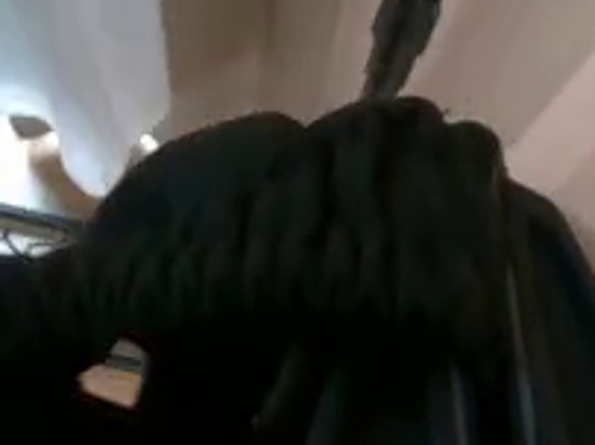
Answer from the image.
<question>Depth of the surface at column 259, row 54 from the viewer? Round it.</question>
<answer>118 cm.</answer>
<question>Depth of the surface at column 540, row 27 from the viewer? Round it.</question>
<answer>88 cm.</answer>
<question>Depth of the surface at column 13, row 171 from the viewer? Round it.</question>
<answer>134 cm.</answer>
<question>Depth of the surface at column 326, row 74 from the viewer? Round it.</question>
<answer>106 cm.</answer>
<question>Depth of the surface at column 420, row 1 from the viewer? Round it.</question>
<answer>49 cm.</answer>
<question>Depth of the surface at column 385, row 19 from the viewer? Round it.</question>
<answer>53 cm.</answer>
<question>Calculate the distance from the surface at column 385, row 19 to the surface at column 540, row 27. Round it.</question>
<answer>40 cm.</answer>
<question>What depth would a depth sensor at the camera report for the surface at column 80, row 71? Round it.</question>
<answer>81 cm.</answer>
